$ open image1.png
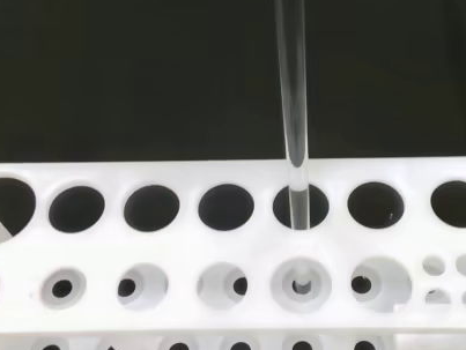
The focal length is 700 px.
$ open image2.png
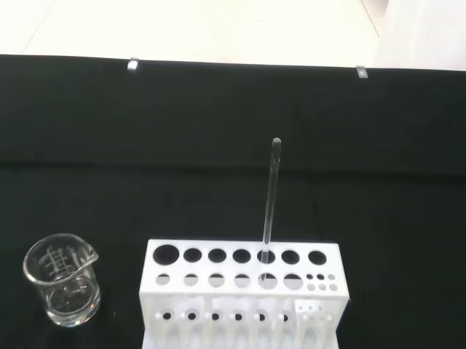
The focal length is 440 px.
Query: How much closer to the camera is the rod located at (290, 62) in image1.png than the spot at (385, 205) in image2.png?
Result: 0.490 meters.
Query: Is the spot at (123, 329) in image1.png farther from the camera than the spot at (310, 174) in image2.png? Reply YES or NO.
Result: NO.
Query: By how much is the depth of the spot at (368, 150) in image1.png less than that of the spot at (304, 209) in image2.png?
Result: 0.311 meters.
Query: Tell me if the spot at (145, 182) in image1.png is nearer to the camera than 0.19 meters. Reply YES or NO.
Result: NO.
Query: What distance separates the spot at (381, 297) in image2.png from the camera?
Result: About 0.585 meters.
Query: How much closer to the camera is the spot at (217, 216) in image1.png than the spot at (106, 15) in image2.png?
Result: 2.061 meters.
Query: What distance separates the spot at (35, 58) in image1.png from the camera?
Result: About 0.428 meters.
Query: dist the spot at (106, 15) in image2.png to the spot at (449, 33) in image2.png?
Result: About 1.792 meters.
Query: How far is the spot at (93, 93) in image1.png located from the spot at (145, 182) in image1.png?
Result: About 0.149 meters.
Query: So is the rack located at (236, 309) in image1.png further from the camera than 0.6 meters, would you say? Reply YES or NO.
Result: NO.
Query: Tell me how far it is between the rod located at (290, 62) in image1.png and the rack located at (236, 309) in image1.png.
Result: About 0.091 meters.
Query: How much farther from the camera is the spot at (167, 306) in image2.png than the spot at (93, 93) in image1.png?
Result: 0.097 meters.
